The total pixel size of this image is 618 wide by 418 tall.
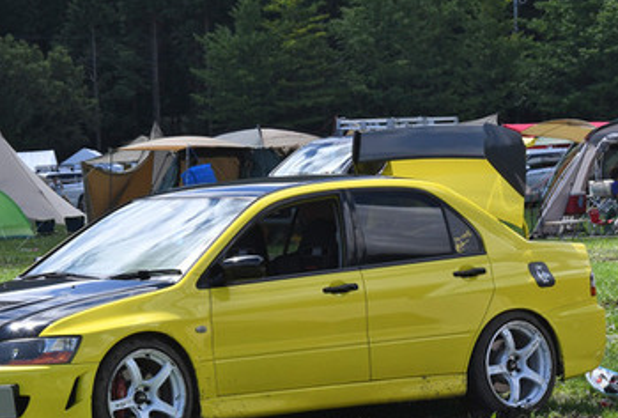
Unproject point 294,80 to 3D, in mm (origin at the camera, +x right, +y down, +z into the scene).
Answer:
(-763, -6940, 79480)

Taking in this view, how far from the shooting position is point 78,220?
107 ft

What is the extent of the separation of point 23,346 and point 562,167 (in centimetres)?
2506

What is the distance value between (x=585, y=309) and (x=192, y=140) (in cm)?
2877

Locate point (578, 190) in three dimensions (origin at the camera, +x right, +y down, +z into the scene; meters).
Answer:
(5.81, -0.40, 31.56)

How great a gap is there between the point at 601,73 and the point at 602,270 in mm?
56207

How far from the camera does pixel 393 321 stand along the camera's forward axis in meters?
8.47

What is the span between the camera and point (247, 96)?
7774cm

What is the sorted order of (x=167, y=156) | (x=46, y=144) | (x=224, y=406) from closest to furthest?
1. (x=224, y=406)
2. (x=167, y=156)
3. (x=46, y=144)

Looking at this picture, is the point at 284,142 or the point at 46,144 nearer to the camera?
the point at 284,142

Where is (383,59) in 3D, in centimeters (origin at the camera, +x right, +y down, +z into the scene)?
(394, -791, 7768)

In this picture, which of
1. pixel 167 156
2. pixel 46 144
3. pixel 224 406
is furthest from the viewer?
pixel 46 144

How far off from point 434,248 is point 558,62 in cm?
6743

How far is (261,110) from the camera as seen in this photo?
77.6 metres

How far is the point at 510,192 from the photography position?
18.1 m

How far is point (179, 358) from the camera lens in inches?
307

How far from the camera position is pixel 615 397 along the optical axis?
9.08m

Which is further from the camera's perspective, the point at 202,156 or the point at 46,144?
the point at 46,144

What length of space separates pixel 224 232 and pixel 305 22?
72.5 m

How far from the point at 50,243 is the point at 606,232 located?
1147 cm

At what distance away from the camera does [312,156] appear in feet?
83.3

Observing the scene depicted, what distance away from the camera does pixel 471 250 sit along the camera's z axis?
8857 mm

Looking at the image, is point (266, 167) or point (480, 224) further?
point (266, 167)
